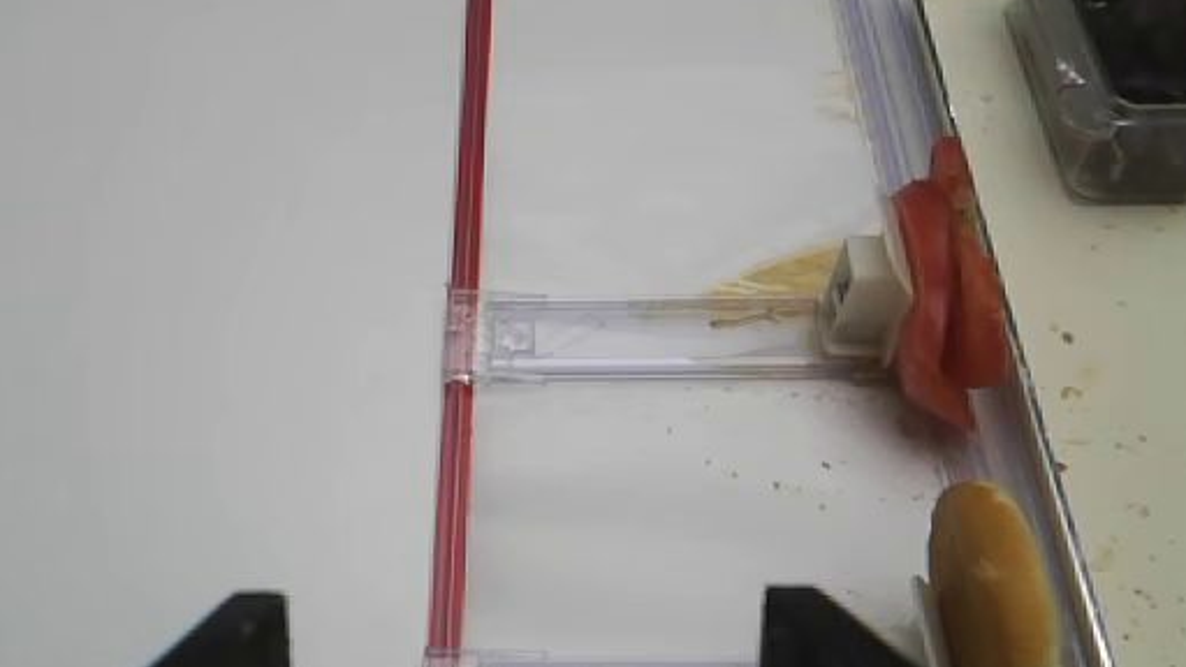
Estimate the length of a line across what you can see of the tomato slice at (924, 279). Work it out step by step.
Real span ≈ 8.1 cm
Edge pixels: (916, 181), (937, 416)
Span in the image = √((937 - 916)² + (416 - 181)²) = 236 px
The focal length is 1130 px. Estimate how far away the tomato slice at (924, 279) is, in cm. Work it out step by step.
Depth = focal length · real span / span in the image = 1130 · 8.1 / 236 = 38.8 cm
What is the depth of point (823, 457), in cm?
37.9
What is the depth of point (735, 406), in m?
0.391
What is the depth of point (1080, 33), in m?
0.415
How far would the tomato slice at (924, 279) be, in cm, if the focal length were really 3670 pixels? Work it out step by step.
Depth = focal length · real span / span in the image = 3670 · 8.1 / 236 = 126.0 cm
